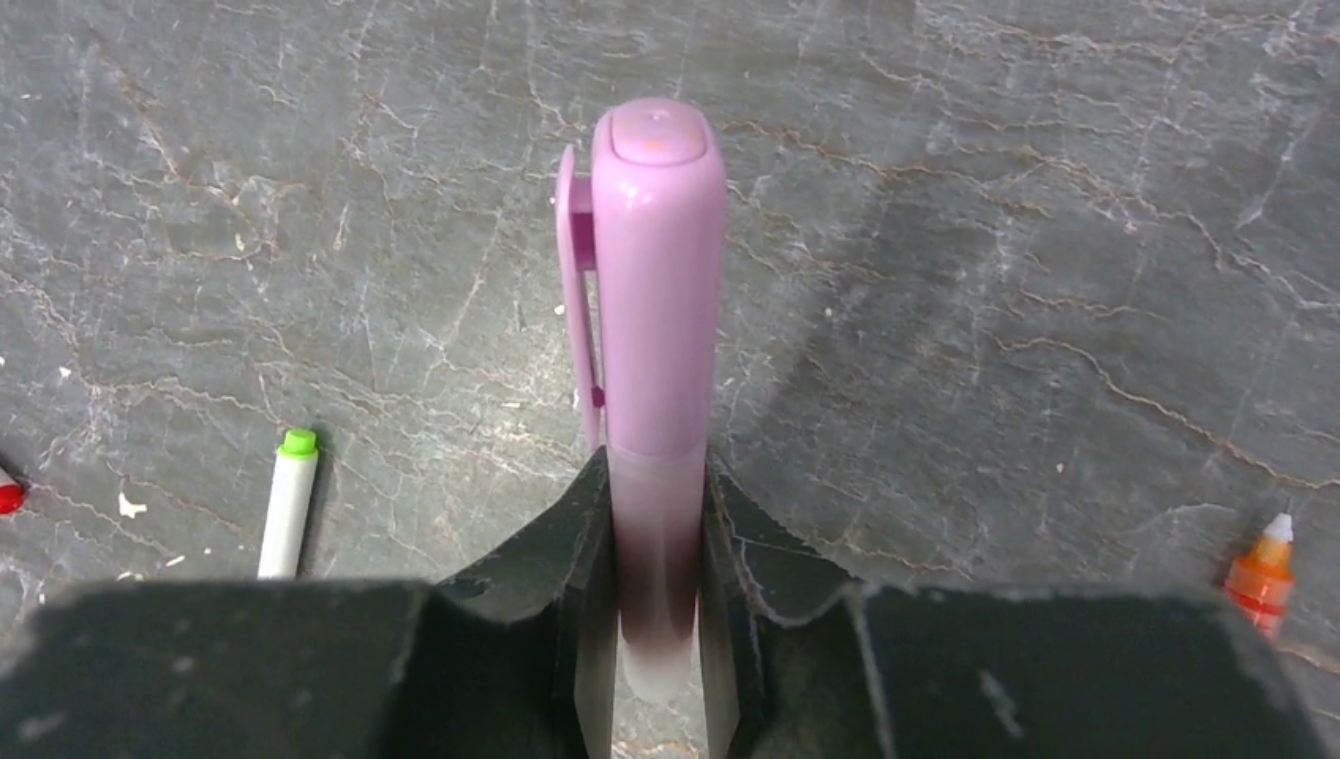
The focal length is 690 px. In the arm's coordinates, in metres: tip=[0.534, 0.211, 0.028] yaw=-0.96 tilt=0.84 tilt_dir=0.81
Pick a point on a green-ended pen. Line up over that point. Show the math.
Green-ended pen: at (294, 459)
Going straight down, the gripper lands at: (672, 448)
Offset right in the picture ≈ -0.102 m
Offset up in the picture ≈ -0.007 m
Picture right, in the arm's axes = (cos(yaw), sin(yaw)) = (cos(-0.96), sin(-0.96)) = (0.574, -0.819)
Picture up, in the arm's axes = (-sin(yaw), cos(yaw)) = (0.819, 0.574)
Move = offset right × picture right + offset up × picture up = -0.102 × (0.574, -0.819) + (-0.007) × (0.819, 0.574) = (-0.064, 0.080) m
New position = tip + move = (0.534, 0.211) + (-0.064, 0.080) = (0.470, 0.291) m
Distance to move = √((-0.064)² + 0.080²) = 0.102 m
Already lined up (within 0.02 m)? 0.102 ≥ 0.02, so no
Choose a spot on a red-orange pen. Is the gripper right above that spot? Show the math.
Red-orange pen: at (1258, 584)
Going straight down, the gripper lands at: (672, 448)
Offset right in the picture ≈ 0.116 m
Offset up in the picture ≈ -0.020 m
Picture right, in the arm's axes = (cos(yaw), sin(yaw)) = (cos(-0.96), sin(-0.96)) = (0.574, -0.819)
Picture up, in the arm's axes = (-sin(yaw), cos(yaw)) = (0.819, 0.574)
Move = offset right × picture right + offset up × picture up = 0.116 × (0.574, -0.819) + (-0.020) × (0.819, 0.574) = (0.050, -0.106) m
New position = tip + move = (0.534, 0.211) + (0.050, -0.106) = (0.584, 0.105) m
Distance to move = √(0.050² + (-0.106)²) = 0.117 m
Lined up (within 0.02 m)? 0.117 ≥ 0.02, so no
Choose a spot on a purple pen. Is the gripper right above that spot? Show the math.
Purple pen: at (639, 214)
Going straight down, the gripper lands at: (672, 448)
Offset right in the picture ≈ 0.015 m (as if seen from straight overhead; perspective puts the point's pixel left of the landing spot)
Offset up in the picture ≈ 0.039 m
Picture right, in the arm's axes = (cos(yaw), sin(yaw)) = (cos(-0.96), sin(-0.96)) = (0.574, -0.819)
Picture up, in the arm's axes = (-sin(yaw), cos(yaw)) = (0.819, 0.574)
Move = offset right × picture right + offset up × picture up = 0.015 × (0.574, -0.819) + 0.039 × (0.819, 0.574) = (0.041, 0.010) m
New position = tip + move = (0.534, 0.211) + (0.041, 0.010) = (0.575, 0.221) m
Distance to move = √(0.041² + 0.010²) = 0.042 m
Lined up (within 0.02 m)? 0.042 ≥ 0.02, so no
